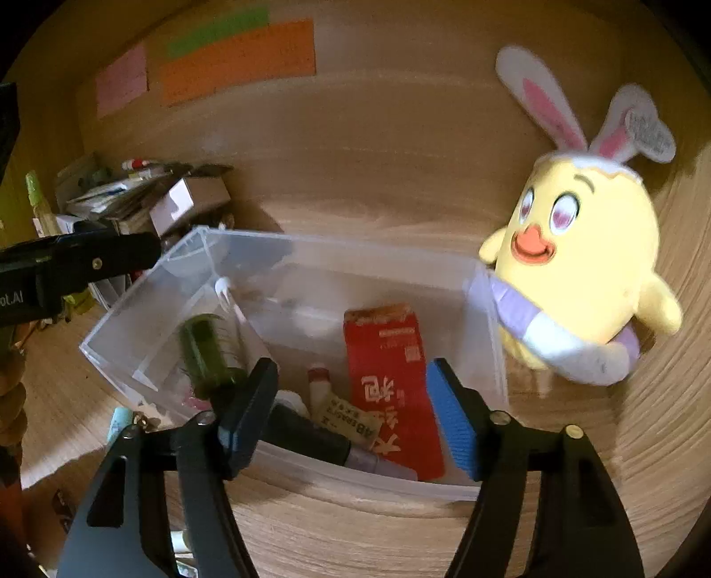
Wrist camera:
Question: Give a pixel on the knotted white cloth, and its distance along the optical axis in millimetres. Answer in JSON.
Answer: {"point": null, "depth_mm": null}

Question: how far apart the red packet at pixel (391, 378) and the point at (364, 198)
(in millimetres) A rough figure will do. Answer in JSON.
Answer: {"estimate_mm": 186}

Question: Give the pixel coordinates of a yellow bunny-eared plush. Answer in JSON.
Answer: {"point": [578, 276]}

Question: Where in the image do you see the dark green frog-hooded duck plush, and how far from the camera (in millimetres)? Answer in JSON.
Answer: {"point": null, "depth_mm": null}

